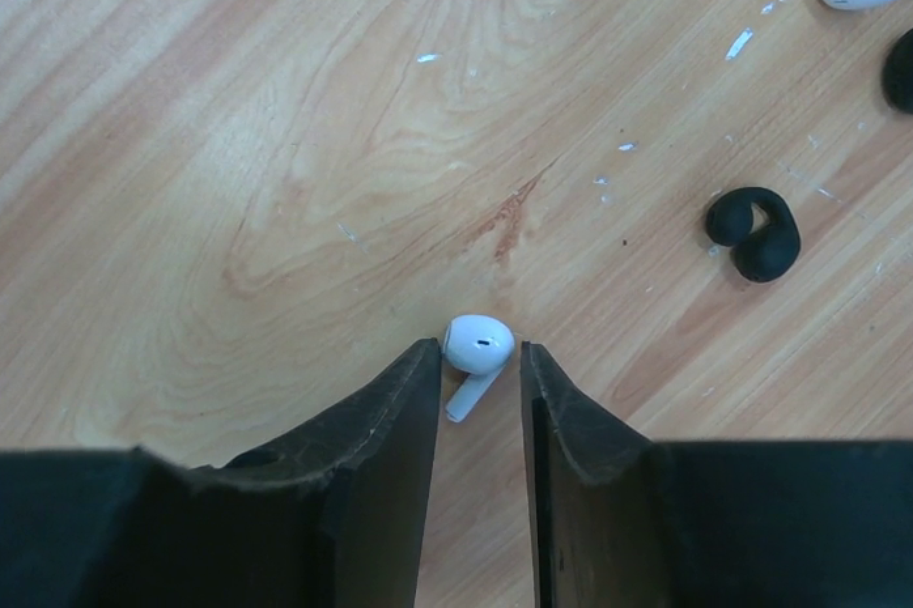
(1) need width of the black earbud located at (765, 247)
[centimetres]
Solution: Looks like 2.6 centimetres.
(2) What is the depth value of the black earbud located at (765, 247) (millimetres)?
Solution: 148 millimetres, roughly.
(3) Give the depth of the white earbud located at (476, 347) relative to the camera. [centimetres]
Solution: The depth is 14.7 centimetres.
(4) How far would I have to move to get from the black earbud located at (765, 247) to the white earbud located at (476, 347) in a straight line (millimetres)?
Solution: Best guess: 81 millimetres.
